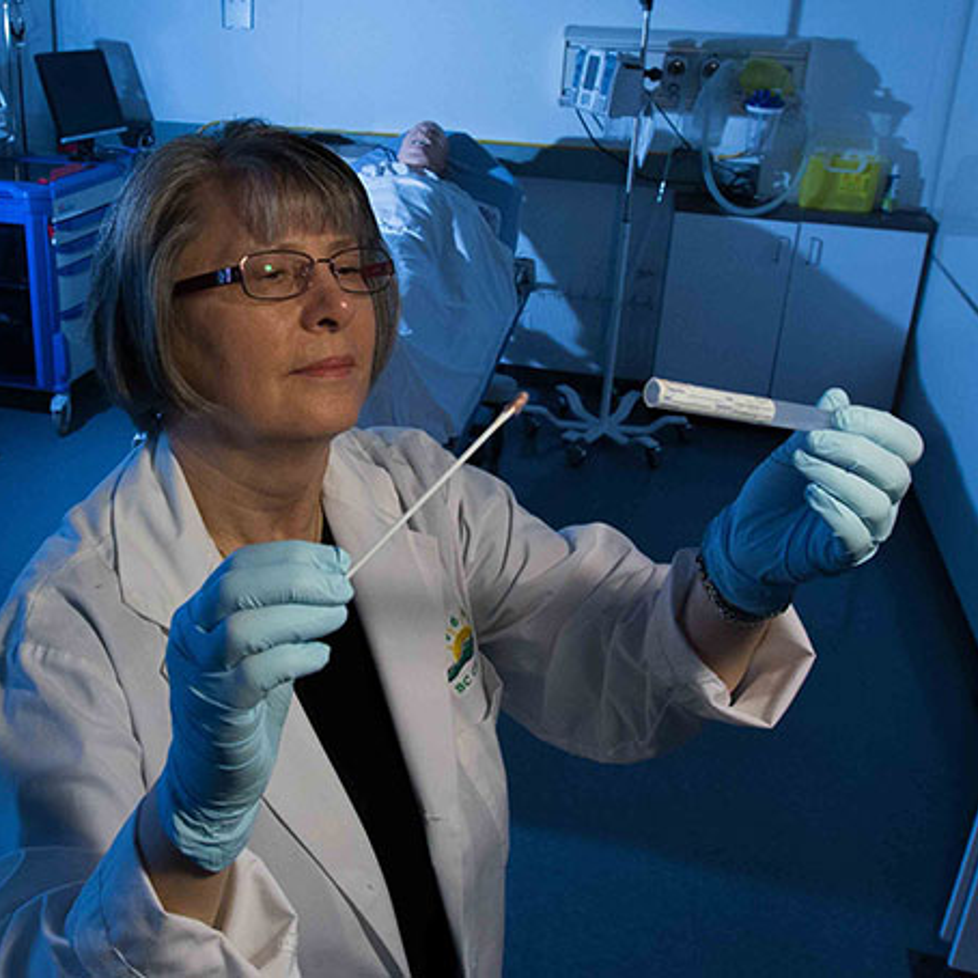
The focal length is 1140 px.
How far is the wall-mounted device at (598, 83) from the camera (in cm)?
395.9
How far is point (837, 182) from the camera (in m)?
4.297
